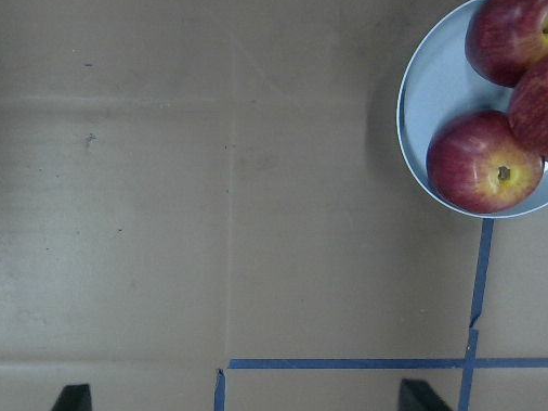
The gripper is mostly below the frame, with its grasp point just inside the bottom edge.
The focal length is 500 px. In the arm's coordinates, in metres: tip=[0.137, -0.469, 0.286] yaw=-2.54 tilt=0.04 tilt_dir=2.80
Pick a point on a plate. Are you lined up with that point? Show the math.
Plate: at (442, 88)
Spot straight below the gripper: (212, 234)
Error right in the picture ≈ 0.192 m
Error up in the picture ≈ 0.121 m
Picture right, in the arm's axes = (cos(yaw), sin(yaw)) = (cos(-2.54), sin(-2.54)) = (-0.824, -0.566)
Picture up, in the arm's axes = (-sin(yaw), cos(yaw)) = (0.566, -0.824)
Move = error right · picture right + error up · picture up = 0.192 · (-0.824, -0.566) + 0.121 · (0.566, -0.824) = (-0.090, -0.208) m
Target = tip + move = (0.137, -0.469) + (-0.090, -0.208) = (0.047, -0.677) m
Distance to move = √((-0.090)² + (-0.208)²) = 0.227 m
Lined up (within 0.02 m)? 0.227 ≥ 0.02, so no
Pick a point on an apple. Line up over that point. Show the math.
Apple: at (480, 169)
Spot straight below the gripper: (212, 234)
Error right in the picture ≈ 0.195 m
Error up in the picture ≈ 0.056 m
Picture right, in the arm's axes = (cos(yaw), sin(yaw)) = (cos(-2.54), sin(-2.54)) = (-0.824, -0.566)
Picture up, in the arm's axes = (-sin(yaw), cos(yaw)) = (0.566, -0.824)
Move = error right · picture right + error up · picture up = 0.195 · (-0.824, -0.566) + 0.056 · (0.566, -0.824) = (-0.129, -0.157) m
Target = tip + move = (0.137, -0.469) + (-0.129, -0.157) = (0.008, -0.626) m
Distance to move = √((-0.129)² + (-0.157)²) = 0.203 m
Lined up before the move (within 0.02 m)? 0.203 ≥ 0.02, so no
